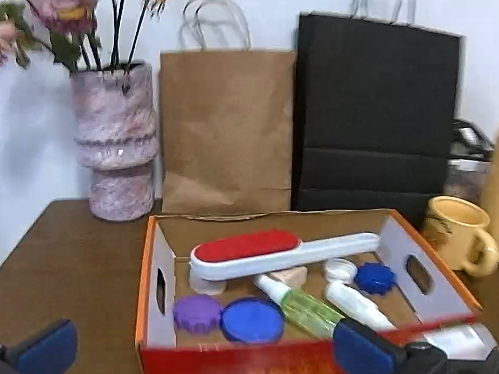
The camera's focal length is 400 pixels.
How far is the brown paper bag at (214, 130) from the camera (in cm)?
62.8
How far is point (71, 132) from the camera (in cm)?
68.5
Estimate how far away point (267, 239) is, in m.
0.464
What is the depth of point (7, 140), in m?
0.696
